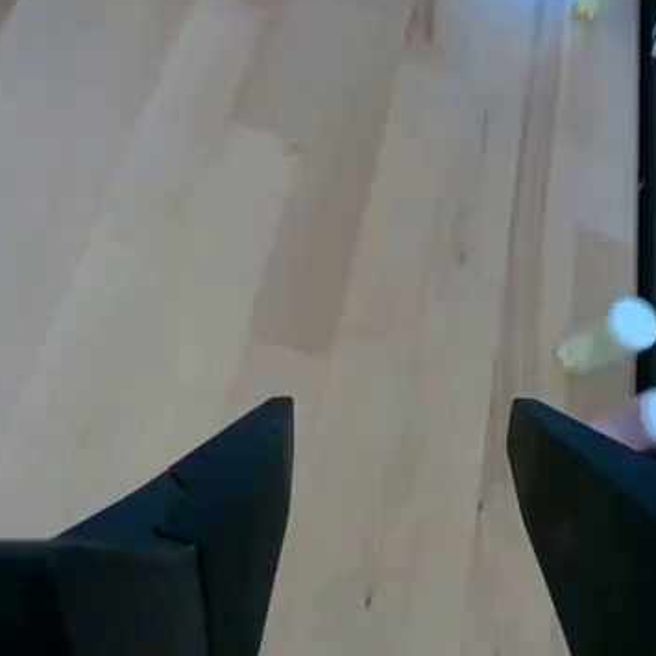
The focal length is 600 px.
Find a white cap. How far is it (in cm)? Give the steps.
Location: (631, 322)
Edges: (613, 304), (653, 343)
Apparent size = √((653 − 613)² + (343 − 304)²) = 56 px
Real size ≈ 2.7 cm
Distance from the camera = focal length × real size / apparent size = 600 × 2.7 / 56 = 28.9 cm
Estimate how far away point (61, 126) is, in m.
0.335
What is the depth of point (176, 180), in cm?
34.0
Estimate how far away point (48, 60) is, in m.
0.347
